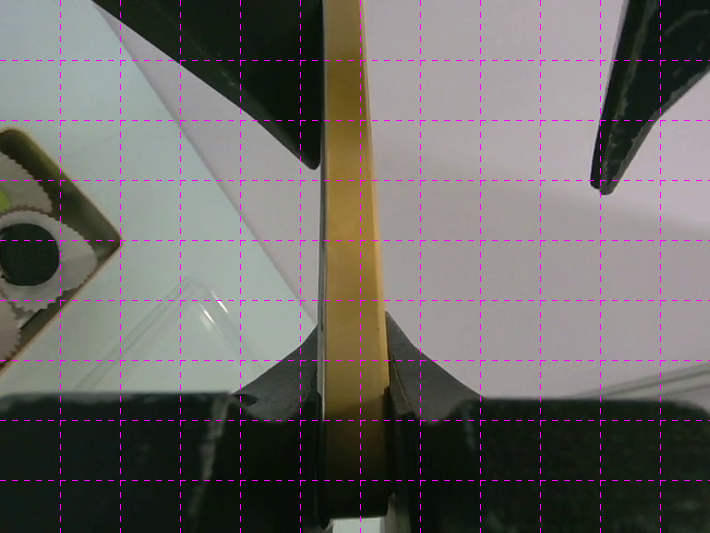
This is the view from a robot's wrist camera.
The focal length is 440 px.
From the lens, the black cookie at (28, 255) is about 32.3 cm away.
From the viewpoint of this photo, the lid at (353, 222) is 9.1 cm away.
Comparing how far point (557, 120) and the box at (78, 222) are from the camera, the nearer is the box at (78, 222).
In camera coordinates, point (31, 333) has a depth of 28.8 cm.
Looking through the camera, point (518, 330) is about 69.8 cm away.
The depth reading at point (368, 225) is 9.1 cm.
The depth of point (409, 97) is 52.3 cm.
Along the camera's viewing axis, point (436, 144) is 55.0 cm out.
